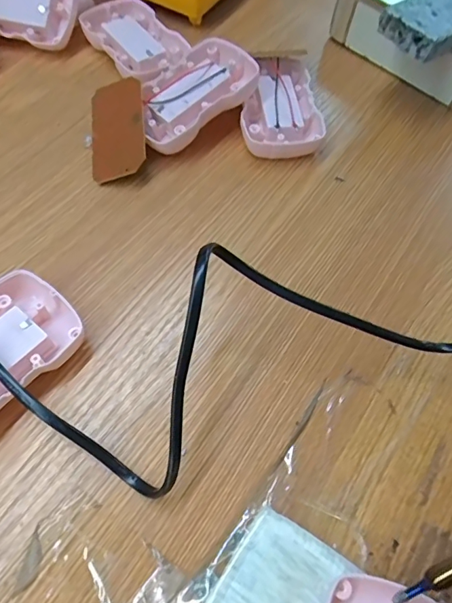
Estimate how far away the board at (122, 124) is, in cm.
28.9
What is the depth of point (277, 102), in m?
0.305
